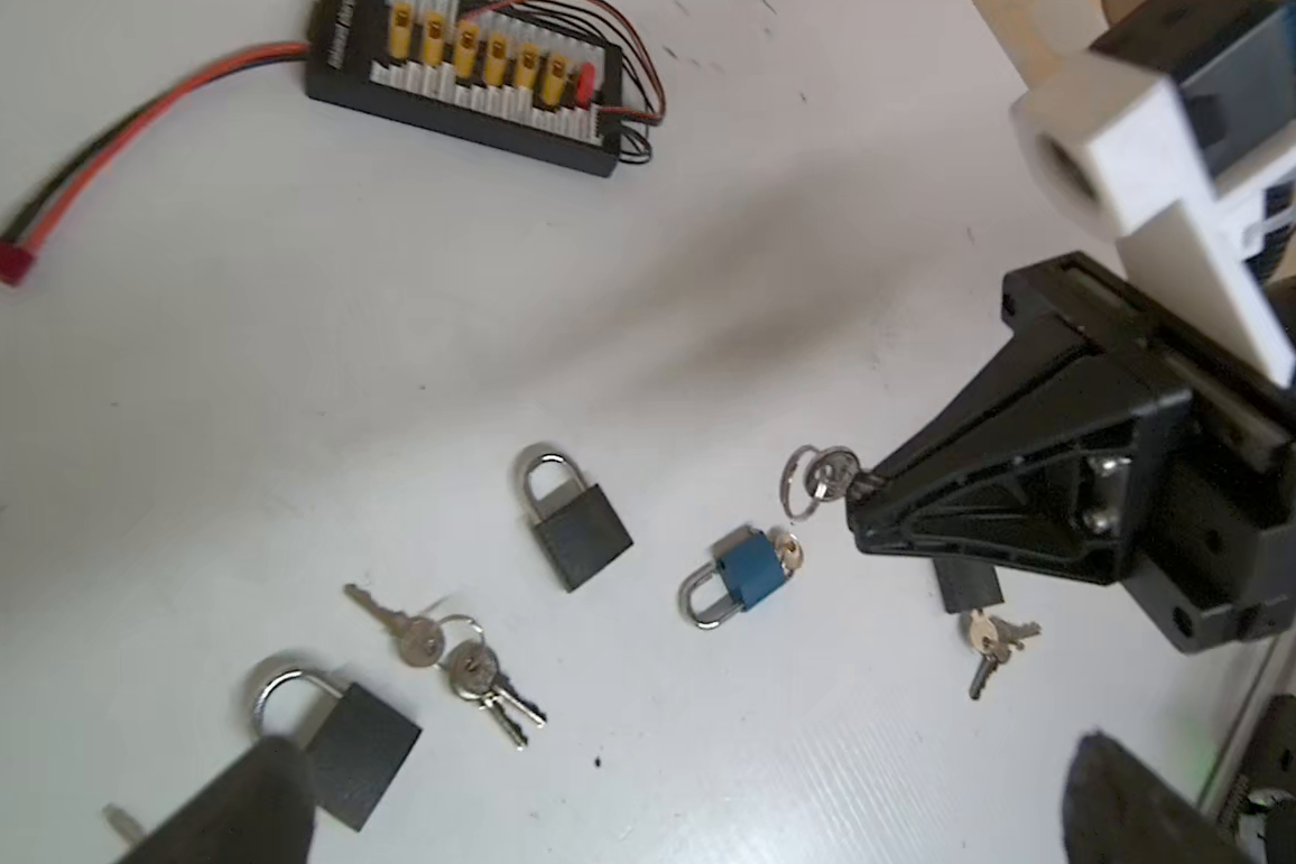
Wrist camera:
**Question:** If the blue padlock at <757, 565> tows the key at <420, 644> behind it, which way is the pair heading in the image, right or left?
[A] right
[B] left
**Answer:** [A] right

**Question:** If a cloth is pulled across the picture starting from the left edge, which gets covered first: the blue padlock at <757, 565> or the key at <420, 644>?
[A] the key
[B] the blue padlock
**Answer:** [A] the key

